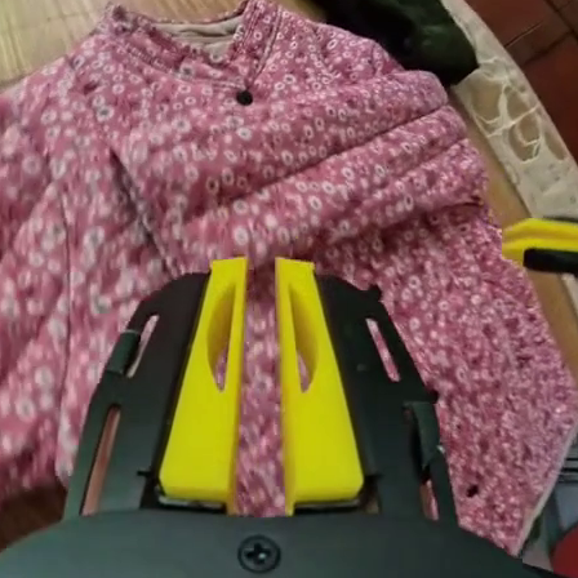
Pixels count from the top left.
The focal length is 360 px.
Query: Depth estimate for the surface at x=280, y=89, please. (in cm)
Result: 33.9
Query: Give the depth of the surface at x=124, y=56 relative to the camera. (in cm)
Result: 25.2
Query: Tell me how far into the scene the surface at x=12, y=65 sits, measured from the camera. (in cm)
Result: 23.1
Query: Give me the depth of the surface at x=456, y=440. (in cm)
Result: 32.9
